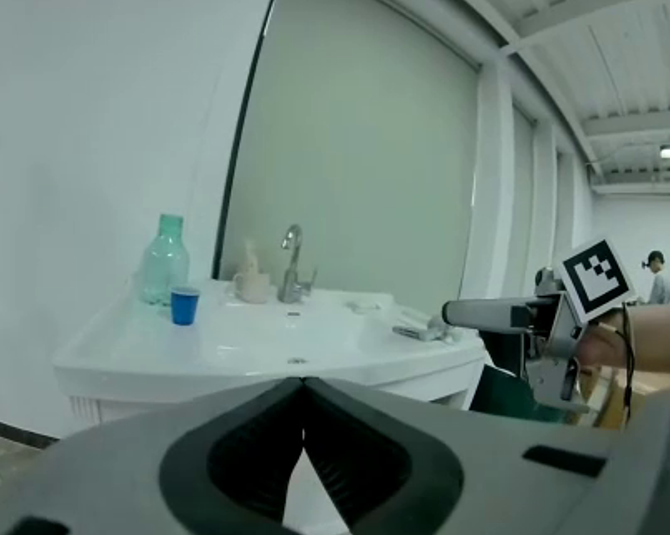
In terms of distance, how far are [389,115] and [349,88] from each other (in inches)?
10.30

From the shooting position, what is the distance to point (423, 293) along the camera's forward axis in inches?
57.50

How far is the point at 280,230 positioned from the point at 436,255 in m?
0.970

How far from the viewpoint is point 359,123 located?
111.7 centimetres

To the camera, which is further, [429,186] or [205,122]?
[429,186]

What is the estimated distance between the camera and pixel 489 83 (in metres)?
1.545

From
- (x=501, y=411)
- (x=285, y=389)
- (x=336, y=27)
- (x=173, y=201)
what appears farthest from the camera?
(x=336, y=27)

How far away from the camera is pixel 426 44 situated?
4.285 feet

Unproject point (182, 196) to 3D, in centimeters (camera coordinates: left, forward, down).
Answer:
(47.1, 67.0, -22.0)

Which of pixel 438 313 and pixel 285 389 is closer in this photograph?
pixel 285 389

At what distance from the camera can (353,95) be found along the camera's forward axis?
1080 millimetres

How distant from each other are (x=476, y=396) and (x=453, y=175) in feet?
4.115

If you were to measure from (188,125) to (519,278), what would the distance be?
271.7 centimetres

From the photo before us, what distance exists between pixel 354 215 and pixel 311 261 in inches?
11.98

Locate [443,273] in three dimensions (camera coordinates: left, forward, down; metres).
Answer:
(-0.676, 1.535, 0.039)

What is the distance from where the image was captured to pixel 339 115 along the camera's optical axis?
1.058m

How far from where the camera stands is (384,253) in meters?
1.277

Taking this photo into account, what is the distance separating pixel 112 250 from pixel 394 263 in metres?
1.232

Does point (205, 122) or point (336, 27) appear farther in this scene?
point (336, 27)

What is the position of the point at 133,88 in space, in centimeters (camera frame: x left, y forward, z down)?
(62.5, 53.3, -57.6)

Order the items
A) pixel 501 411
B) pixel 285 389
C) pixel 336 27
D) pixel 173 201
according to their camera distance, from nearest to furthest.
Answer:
pixel 285 389
pixel 173 201
pixel 501 411
pixel 336 27

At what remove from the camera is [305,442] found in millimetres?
102

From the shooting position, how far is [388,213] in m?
1.258
